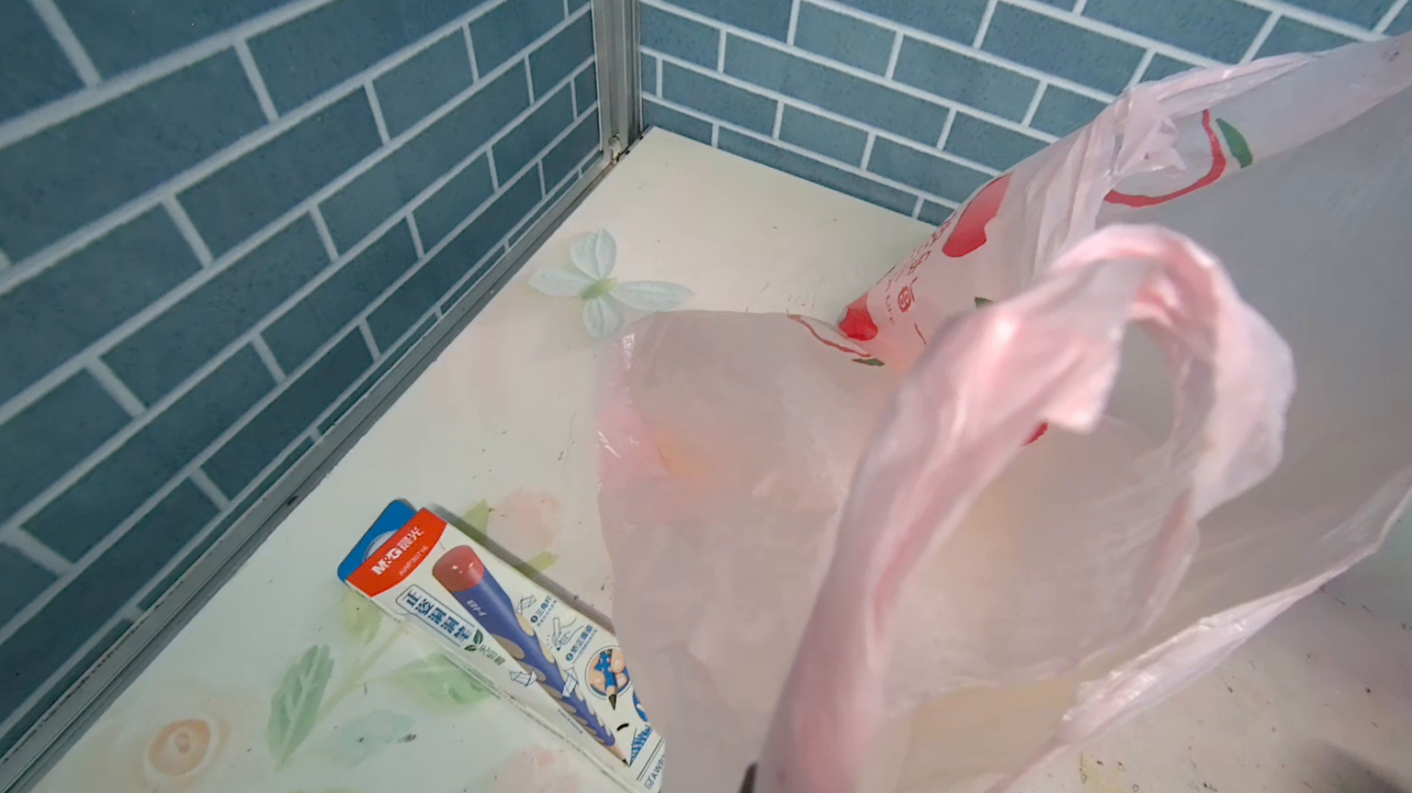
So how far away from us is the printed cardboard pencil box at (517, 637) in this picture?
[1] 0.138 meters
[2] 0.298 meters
2
